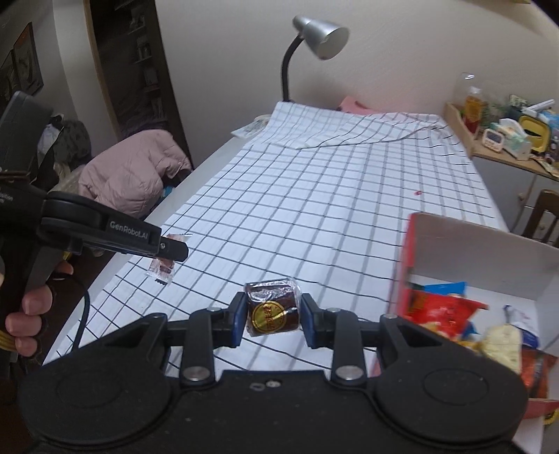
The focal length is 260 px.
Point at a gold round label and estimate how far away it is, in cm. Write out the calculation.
Location: (268, 317)
Edge pixels: (252, 322), (284, 311)
Size in the image = √((284 − 252)² + (322 − 311)²) = 34 px
Physical size ≈ 1.8 cm
Distance = focal length × physical size ÷ size in the image = 260 × 1.8 ÷ 34 = 13.8 cm
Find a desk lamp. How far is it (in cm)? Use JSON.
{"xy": [327, 38], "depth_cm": 56.6}
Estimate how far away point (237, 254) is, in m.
0.429
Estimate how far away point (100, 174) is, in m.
0.921
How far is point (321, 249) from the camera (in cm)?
41.4
